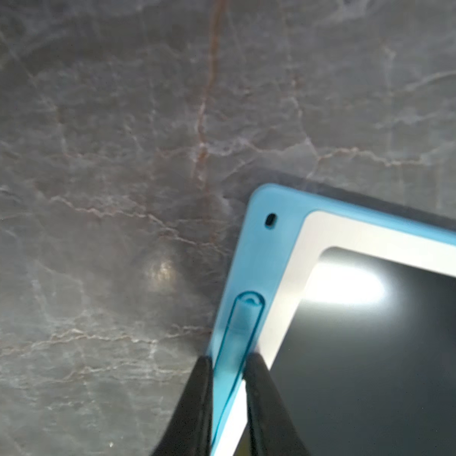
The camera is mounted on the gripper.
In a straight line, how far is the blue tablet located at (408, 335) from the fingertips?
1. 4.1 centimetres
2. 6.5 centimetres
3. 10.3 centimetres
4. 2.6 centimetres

2.

